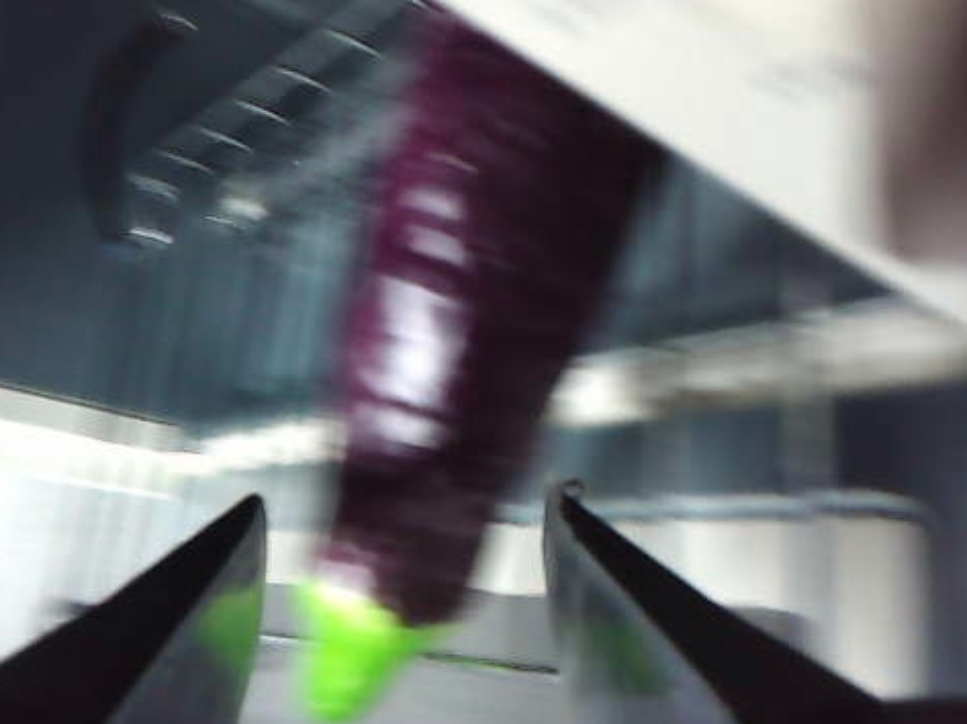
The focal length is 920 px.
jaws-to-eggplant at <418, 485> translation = Right: 0.0 inches, then up: 0.0 inches, then forward: 0.3 inches
